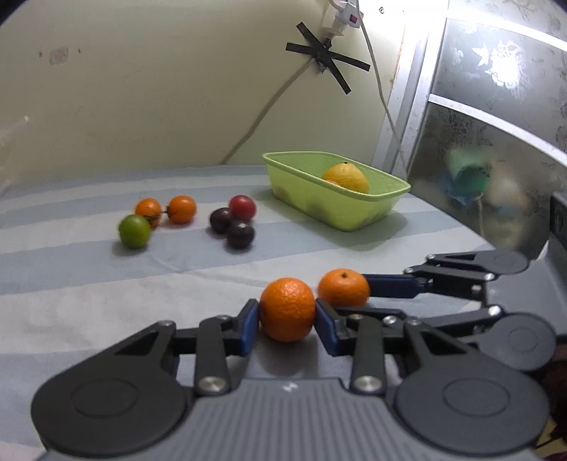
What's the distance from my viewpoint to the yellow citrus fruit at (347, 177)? roughly 31.8 centimetres
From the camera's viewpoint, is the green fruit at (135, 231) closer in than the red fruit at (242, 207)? yes
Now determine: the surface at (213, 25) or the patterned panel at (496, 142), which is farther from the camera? the patterned panel at (496, 142)
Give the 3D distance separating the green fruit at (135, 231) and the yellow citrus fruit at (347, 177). roughly 24.8 centimetres
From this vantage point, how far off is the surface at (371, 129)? roughly 62.6 centimetres
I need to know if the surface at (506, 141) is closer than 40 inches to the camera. yes
